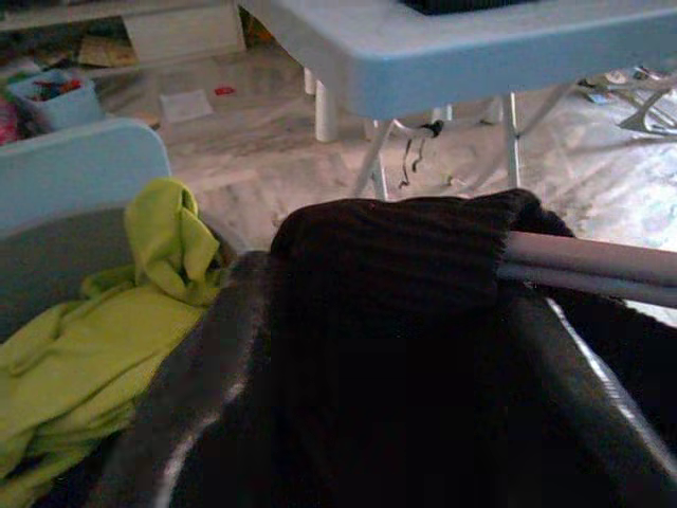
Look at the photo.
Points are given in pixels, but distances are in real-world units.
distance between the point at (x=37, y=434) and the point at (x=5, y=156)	24.5 cm
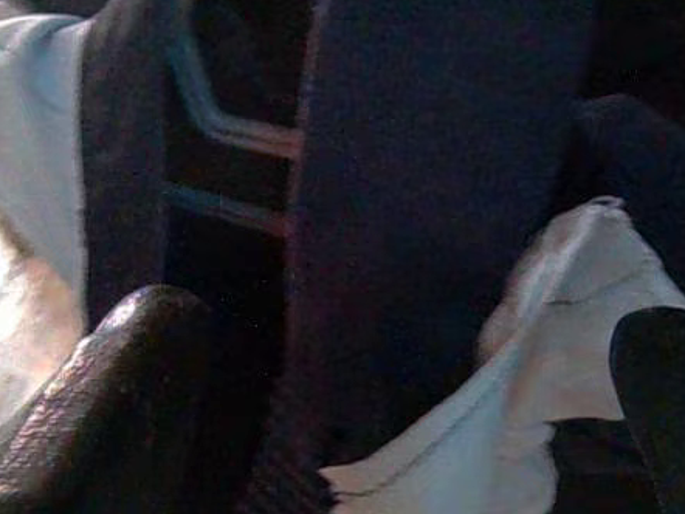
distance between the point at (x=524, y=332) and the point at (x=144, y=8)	11.6 cm
